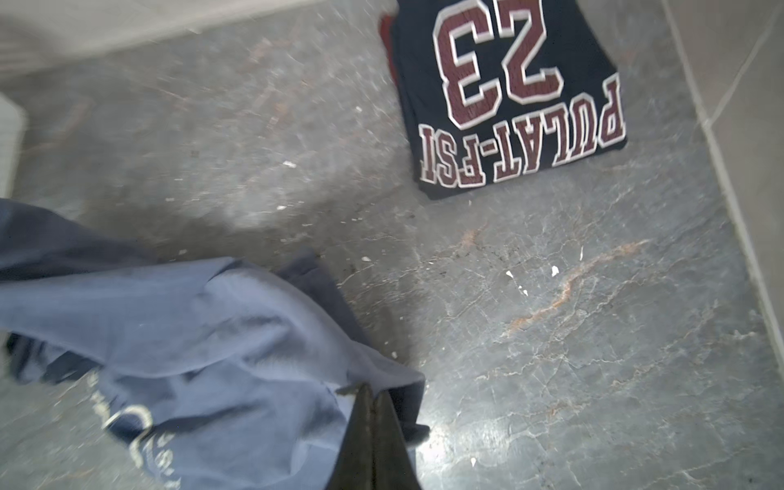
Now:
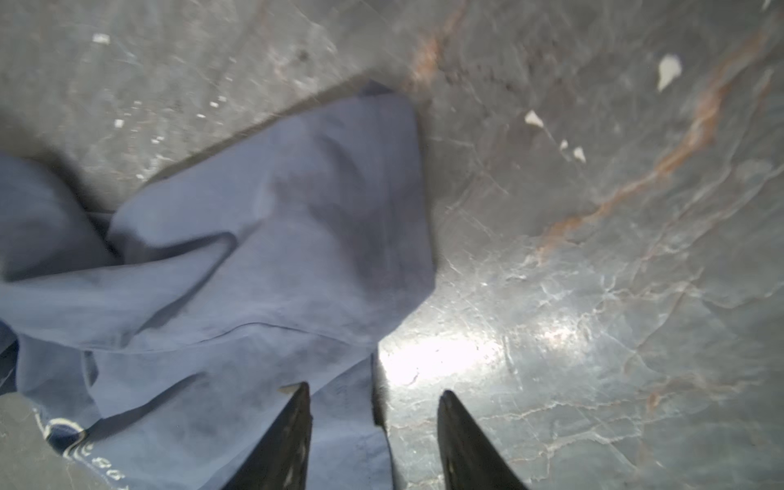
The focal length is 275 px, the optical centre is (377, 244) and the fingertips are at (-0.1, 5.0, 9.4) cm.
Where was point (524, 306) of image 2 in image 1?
[500, 357]
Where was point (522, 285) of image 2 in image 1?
[500, 346]
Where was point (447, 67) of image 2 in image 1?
[477, 243]
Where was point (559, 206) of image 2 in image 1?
[517, 312]
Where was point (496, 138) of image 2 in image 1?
[494, 277]
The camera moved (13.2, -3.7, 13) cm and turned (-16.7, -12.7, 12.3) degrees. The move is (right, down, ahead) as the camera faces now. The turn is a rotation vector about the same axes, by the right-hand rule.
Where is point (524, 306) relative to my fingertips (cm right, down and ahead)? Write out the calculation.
Same point in image 1: (500, 357)
Lens distortion: small
Without the rotation = (500, 357) rotated by (16.7, 12.7, -12.3) degrees = (587, 244)
Shift in x = 587 − 524 = 63 px
Pixels from centre = 587 − 377 = 210 px
Depth = (focal length × move right − pixels from centre × move ahead) ÷ shift = (275 × 13.2 − 210 × 13) ÷ 63 = (3630 − 2730) ÷ 63 = 900 ÷ 63 = 14.3 cm
Right of the camera ≈ 7.7 cm
Down from the camera ≈ 3.0 cm
From the fingertips = (right, down, depth) − fingertips = (7.7, 3.0, 14.3) − (-0.1, 5.0, 9.4) = (7.8, -2.0, 4.9) cm
Between the fingers? no
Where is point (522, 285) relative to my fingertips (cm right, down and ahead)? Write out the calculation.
Same point in image 1: (500, 346)
Lens distortion: small
Without the rotation = (500, 346) rotated by (16.7, 12.7, -12.3) degrees = (586, 233)
Shift in x = 586 − 522 = 64 px
Pixels from centre = 586 − 377 = 209 px
Depth = (focal length × move right − pixels from centre × move ahead) ÷ shift = (275 × 13.2 − 209 × 13) ÷ 64 = (3630 − 2717) ÷ 64 = 913 ÷ 64 = 14.3 cm
Right of the camera ≈ 7.7 cm
Down from the camera ≈ 2.0 cm
From the fingertips = (right, down, depth) − fingertips = (7.7, 2.0, 14.3) − (-0.1, 5.0, 9.4) = (7.8, -3.0, 4.9) cm
Between the fingers? no
